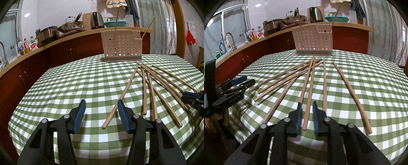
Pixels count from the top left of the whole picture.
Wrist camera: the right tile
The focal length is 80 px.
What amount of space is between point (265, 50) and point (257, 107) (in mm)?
916

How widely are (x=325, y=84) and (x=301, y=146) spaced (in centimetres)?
13.4

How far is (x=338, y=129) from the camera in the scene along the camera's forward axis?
62 mm

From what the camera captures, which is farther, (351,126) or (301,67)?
(301,67)

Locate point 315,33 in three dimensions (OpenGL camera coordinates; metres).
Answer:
(0.035, 0.211, -0.263)

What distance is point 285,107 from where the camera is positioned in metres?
0.141

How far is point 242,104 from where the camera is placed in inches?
6.22

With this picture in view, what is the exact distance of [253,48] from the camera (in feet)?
2.121

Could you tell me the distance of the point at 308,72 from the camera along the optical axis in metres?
0.208

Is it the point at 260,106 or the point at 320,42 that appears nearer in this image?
the point at 260,106

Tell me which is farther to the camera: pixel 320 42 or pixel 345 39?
pixel 345 39

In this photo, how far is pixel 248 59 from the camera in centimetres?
63.5

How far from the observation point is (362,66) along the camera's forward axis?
21.9 cm

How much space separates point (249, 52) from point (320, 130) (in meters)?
0.927

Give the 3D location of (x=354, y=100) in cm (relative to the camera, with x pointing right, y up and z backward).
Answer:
(8.9, -2.9, -12.3)

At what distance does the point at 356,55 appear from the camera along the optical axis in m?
0.297

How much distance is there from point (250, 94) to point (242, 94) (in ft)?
0.223
